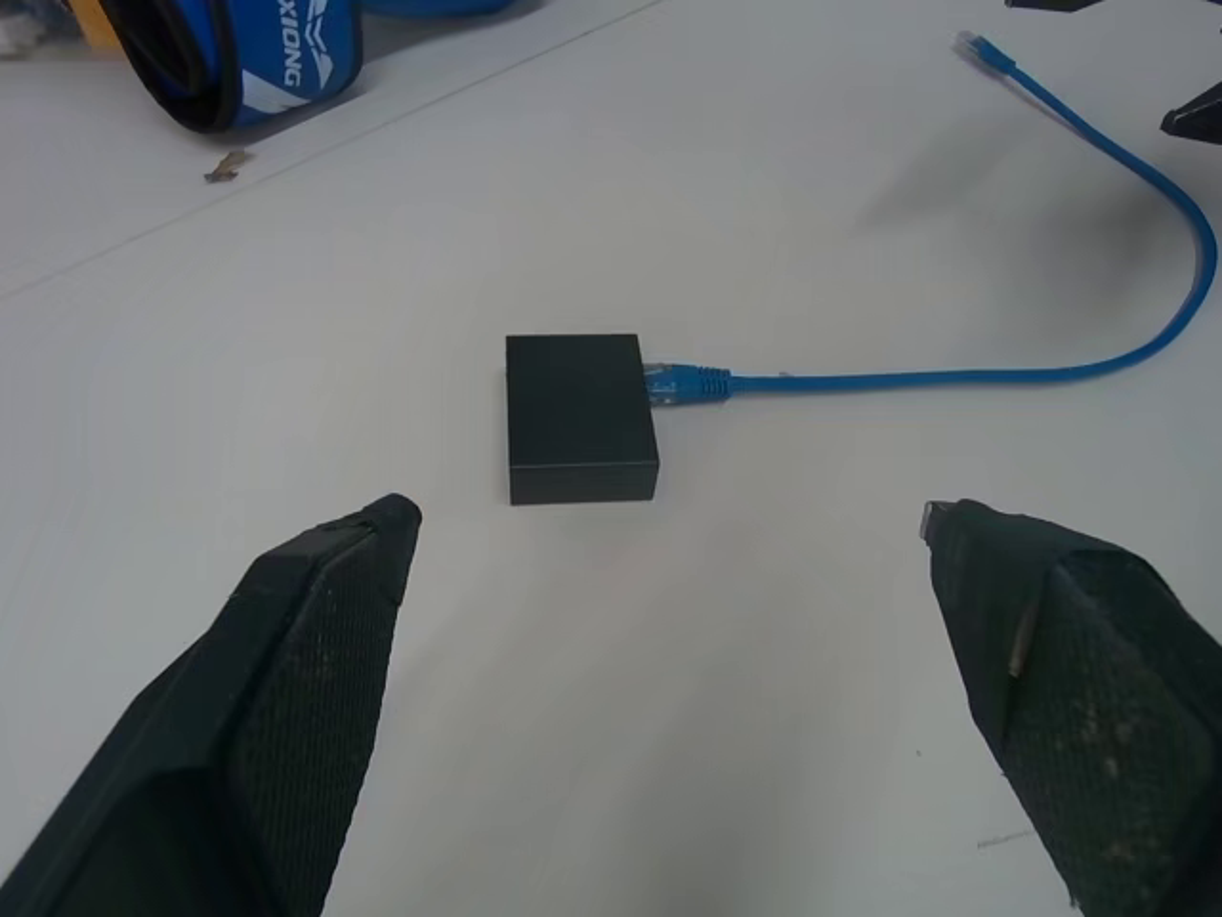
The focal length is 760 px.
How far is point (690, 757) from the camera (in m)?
0.171
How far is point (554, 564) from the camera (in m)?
0.213
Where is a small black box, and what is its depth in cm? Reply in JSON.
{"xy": [583, 447], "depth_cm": 21.7}
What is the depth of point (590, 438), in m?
0.219
